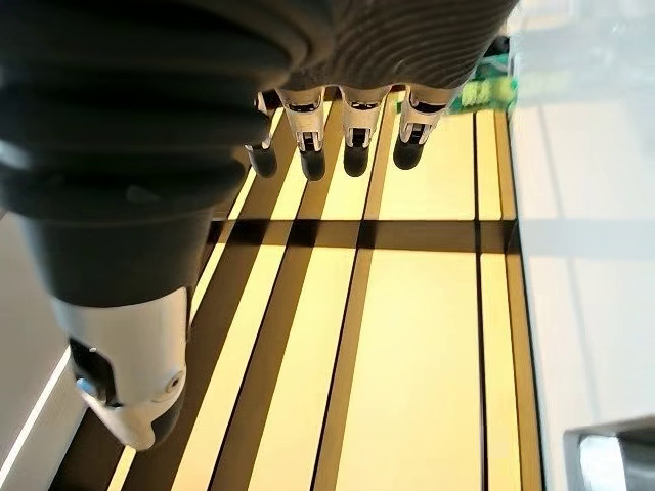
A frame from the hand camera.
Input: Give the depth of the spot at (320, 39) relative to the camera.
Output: 6.3 centimetres.
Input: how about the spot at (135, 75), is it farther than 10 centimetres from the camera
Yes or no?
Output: No.
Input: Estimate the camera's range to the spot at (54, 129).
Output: 5.1 centimetres.
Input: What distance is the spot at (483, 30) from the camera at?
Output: 7.9 centimetres.
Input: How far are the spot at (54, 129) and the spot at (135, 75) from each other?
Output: 1.5 centimetres.
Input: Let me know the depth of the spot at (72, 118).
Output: 5.1 centimetres.
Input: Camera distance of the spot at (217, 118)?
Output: 6.1 centimetres.
